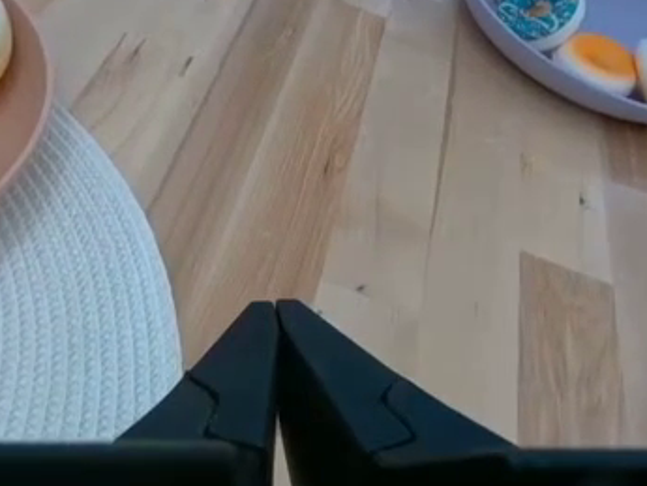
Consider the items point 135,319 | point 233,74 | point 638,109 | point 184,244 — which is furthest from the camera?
point 638,109

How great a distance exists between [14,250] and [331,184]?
142 mm

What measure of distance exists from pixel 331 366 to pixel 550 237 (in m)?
0.256

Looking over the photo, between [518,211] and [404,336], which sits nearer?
[404,336]

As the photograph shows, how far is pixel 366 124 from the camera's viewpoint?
317 millimetres

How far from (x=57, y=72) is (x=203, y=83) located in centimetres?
7.1

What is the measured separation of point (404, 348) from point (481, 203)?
0.318 ft

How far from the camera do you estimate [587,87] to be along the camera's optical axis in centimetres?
35.8

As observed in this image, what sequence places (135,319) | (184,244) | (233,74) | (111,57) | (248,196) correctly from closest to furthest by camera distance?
1. (135,319)
2. (184,244)
3. (248,196)
4. (111,57)
5. (233,74)

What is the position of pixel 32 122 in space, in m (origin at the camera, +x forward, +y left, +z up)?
(0.228, 0.116, 0.048)

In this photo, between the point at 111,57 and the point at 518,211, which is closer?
the point at 111,57

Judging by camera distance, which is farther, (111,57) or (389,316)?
(111,57)

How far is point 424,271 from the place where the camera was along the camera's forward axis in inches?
10.78

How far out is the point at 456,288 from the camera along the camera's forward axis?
0.275 m

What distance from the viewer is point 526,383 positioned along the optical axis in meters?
0.258

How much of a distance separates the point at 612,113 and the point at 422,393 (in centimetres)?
34.4

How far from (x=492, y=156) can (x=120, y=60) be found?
197 mm

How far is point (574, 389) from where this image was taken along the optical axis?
0.264m

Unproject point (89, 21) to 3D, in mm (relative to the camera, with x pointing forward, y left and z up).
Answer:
(297, 121, 115)

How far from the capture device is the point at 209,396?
0.069 m

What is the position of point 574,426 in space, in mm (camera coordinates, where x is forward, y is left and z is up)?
(254, -95, -71)

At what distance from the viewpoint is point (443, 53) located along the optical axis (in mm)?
375

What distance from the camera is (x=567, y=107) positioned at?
38.1cm
